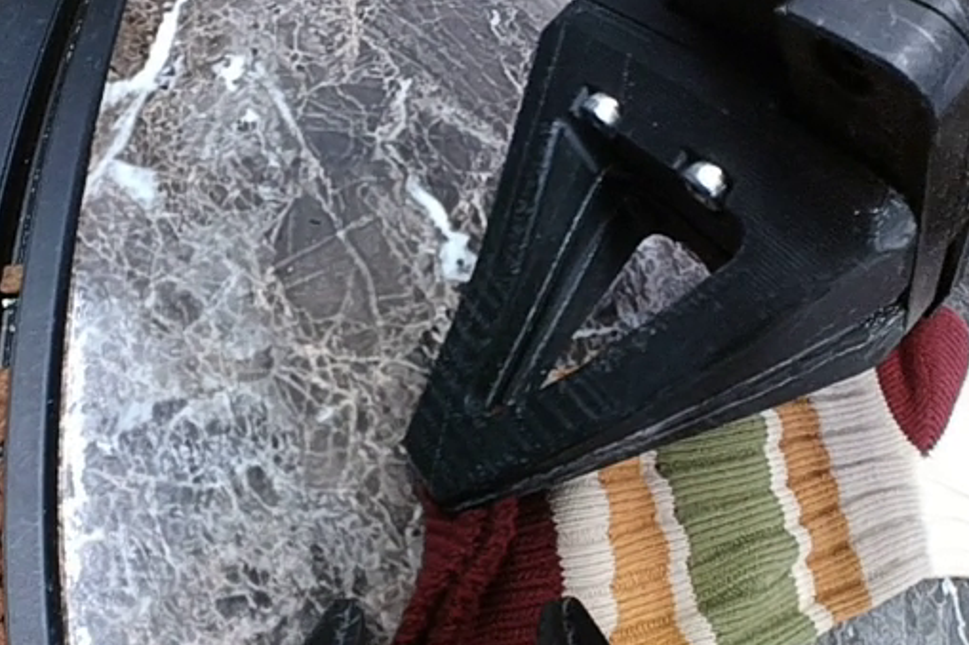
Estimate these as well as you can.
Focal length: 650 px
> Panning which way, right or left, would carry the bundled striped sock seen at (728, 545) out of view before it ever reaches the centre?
Left
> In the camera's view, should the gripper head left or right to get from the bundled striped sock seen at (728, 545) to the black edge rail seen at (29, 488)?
Left
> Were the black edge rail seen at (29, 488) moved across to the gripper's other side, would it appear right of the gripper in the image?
Yes
